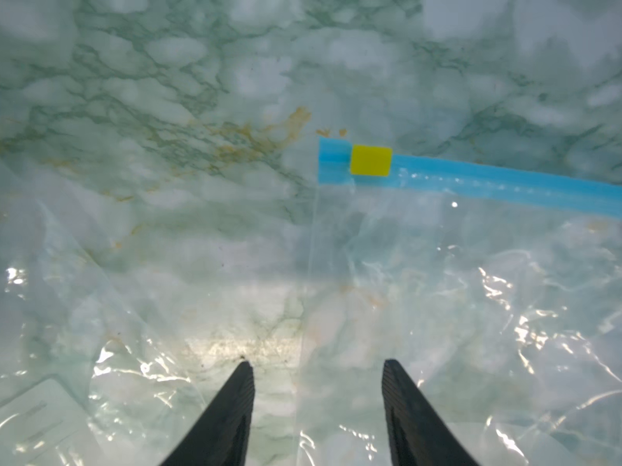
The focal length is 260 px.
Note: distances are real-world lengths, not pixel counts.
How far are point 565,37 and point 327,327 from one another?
171mm

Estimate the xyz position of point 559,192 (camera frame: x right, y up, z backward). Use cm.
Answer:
(12.5, 1.9, -13.1)

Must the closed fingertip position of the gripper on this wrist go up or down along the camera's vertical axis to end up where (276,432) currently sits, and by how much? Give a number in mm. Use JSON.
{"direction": "down", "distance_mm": 55}

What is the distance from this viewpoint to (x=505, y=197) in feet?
0.43

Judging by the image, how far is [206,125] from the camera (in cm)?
11.6

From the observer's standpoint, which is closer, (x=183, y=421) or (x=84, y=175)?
(x=84, y=175)

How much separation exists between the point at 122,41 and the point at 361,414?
0.21 meters

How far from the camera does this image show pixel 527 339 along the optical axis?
0.14 m

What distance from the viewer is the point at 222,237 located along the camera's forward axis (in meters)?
0.13

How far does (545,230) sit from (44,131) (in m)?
0.24

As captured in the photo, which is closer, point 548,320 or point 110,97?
point 110,97

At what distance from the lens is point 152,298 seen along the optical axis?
0.13m

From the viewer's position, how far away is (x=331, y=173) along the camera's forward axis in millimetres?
123

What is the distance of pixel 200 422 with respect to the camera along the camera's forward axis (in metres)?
0.06

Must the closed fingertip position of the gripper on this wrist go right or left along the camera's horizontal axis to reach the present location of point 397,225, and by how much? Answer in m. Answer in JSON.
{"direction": "right", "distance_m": 0.042}

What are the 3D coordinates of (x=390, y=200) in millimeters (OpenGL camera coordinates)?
(39, 15, -127)

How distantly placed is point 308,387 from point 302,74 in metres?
0.15

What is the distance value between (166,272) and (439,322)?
0.465 ft

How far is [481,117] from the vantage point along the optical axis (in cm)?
12.3

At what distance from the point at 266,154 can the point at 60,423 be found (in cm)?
16.8

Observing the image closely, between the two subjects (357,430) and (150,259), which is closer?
(150,259)

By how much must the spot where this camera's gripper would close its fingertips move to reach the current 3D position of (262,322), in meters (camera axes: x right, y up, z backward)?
(-0.025, 0.006, -0.038)

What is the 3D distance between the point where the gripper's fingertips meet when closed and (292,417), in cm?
6.8

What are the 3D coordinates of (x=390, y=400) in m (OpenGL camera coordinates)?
(0.026, -0.051, -0.085)

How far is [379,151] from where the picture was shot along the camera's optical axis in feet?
0.39
